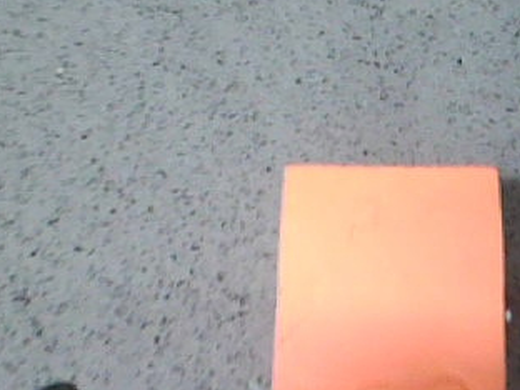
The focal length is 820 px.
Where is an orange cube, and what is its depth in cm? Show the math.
Location: (392, 250)
Edge pixels: (278, 290), (503, 292)
Apparent size = sqrt((503 - 278)^2 + (292 - 290)^2) = 225 px
True size ≈ 5.9 cm
Depth = focal length * true size / apparent size = 820 * 5.9 / 225 = 21.5 cm
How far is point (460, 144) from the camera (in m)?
0.29
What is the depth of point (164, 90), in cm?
30.6
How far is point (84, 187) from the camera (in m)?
0.29
